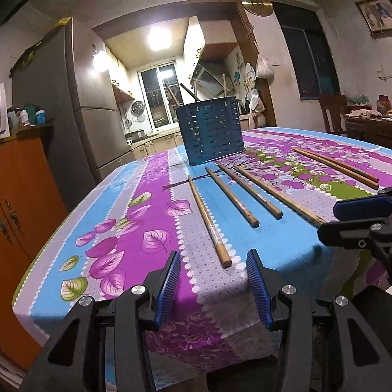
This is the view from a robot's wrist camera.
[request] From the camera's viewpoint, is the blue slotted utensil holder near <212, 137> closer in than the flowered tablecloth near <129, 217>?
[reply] no
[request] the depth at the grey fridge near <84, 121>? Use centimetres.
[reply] About 78.7 cm.
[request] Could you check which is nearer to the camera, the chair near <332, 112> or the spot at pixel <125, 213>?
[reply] The spot at pixel <125, 213>.
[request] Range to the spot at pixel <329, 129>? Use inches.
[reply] That's 61.2 in.
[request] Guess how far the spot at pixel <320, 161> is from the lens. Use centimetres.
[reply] Somewhere near 26.5 cm.
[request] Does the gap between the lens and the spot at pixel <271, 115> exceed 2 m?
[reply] no
